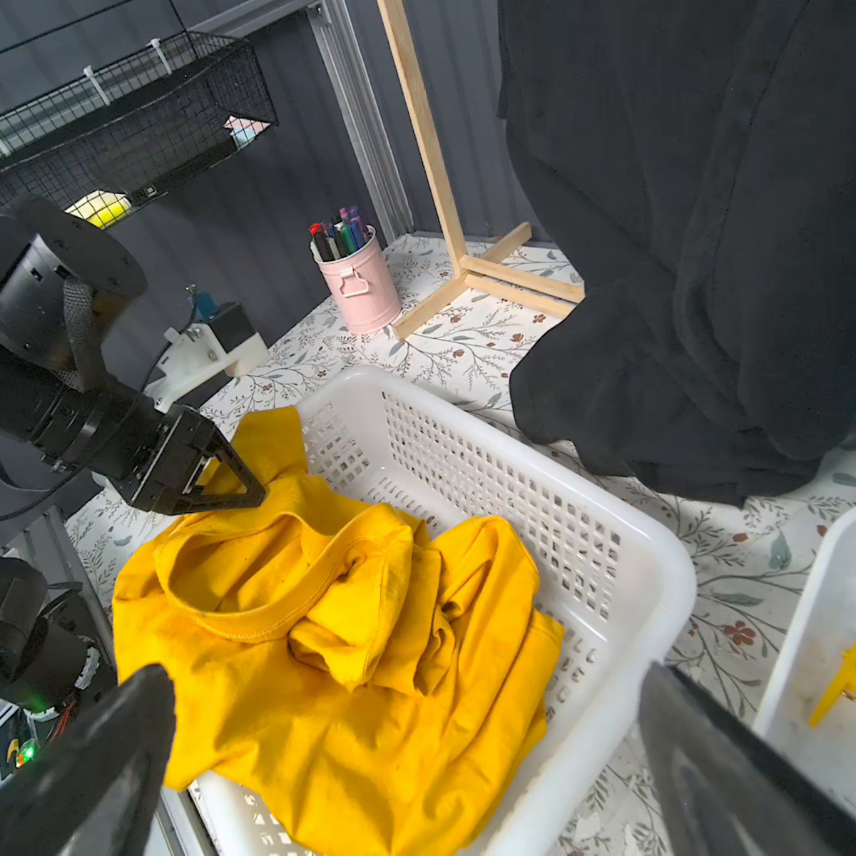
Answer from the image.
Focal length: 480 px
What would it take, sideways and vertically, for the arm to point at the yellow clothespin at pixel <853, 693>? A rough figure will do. right 240 millimeters / down 154 millimeters
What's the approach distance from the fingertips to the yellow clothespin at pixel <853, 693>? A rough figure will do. roughly 112 millimeters
